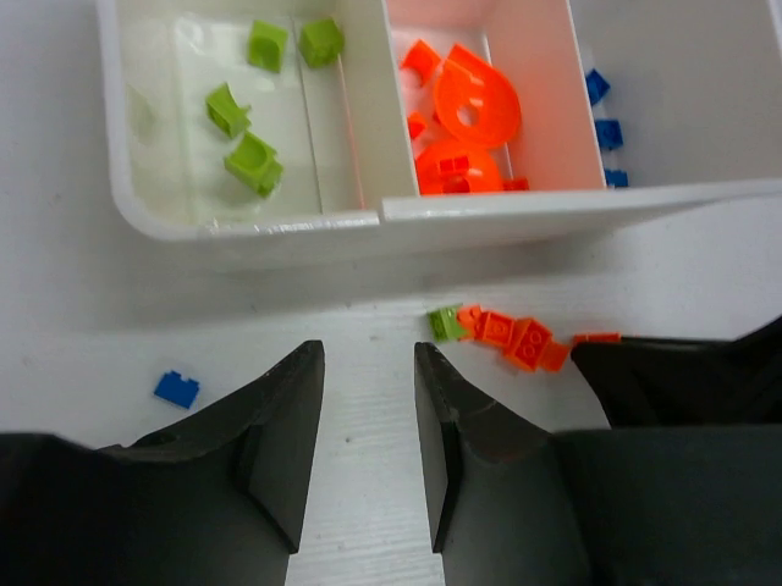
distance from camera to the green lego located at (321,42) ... 222 mm.
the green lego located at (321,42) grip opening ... 22 mm.
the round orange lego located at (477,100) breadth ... 47 mm.
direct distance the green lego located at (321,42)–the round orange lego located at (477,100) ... 80 mm.
